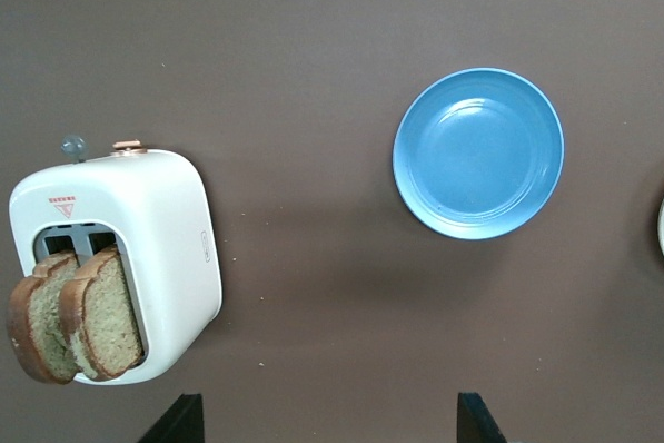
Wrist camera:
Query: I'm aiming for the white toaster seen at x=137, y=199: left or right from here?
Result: left
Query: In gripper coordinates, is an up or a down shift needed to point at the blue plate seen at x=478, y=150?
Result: up
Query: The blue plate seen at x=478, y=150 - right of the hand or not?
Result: yes
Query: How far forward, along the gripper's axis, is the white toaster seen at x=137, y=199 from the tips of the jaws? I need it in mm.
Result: 237 mm
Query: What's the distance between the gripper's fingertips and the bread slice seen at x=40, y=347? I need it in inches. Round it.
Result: 13 in
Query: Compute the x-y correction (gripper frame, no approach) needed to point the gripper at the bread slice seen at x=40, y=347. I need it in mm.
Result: left 257 mm, down 46 mm
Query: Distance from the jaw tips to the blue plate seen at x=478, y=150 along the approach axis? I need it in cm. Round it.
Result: 37 cm
